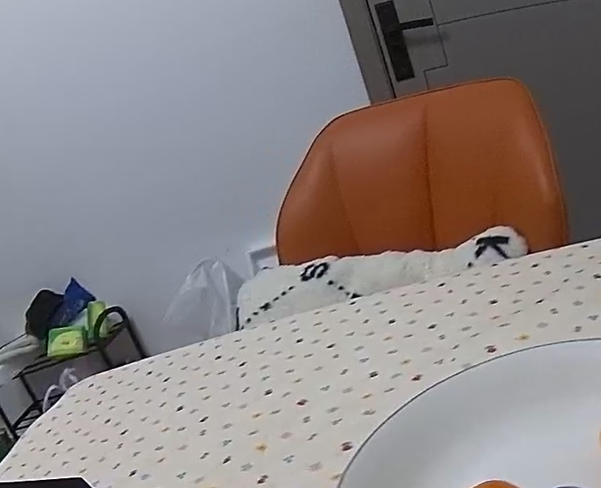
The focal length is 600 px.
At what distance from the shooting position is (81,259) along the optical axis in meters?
2.040

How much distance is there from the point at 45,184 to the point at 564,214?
1.788m

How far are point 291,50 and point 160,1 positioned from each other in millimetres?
449

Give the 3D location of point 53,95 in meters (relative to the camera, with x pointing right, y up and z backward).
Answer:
(-0.837, 0.521, -1.885)

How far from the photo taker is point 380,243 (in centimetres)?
92.7

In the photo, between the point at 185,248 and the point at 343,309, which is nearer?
the point at 343,309

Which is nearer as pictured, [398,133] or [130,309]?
[398,133]

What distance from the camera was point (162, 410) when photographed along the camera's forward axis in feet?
1.668

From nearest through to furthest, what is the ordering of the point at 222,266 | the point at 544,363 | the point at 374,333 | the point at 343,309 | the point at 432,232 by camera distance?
the point at 544,363, the point at 374,333, the point at 343,309, the point at 432,232, the point at 222,266

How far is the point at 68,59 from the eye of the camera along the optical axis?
6.038 ft

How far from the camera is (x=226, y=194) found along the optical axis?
1.880 m

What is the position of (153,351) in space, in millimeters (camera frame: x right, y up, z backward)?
(-530, -362, -2094)

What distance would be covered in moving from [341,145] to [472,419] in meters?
0.704

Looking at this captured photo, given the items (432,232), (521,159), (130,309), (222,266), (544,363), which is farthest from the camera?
(130,309)

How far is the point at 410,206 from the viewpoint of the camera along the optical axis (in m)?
0.902

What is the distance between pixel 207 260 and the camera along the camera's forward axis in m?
1.771

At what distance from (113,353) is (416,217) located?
4.503ft

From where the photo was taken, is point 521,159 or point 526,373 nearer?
point 526,373

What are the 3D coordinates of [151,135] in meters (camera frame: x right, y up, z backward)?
(-0.477, 0.352, -1.867)

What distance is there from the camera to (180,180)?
189.4cm

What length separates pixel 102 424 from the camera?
529 mm

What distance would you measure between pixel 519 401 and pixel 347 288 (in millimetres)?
546

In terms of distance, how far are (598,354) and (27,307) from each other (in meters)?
2.217
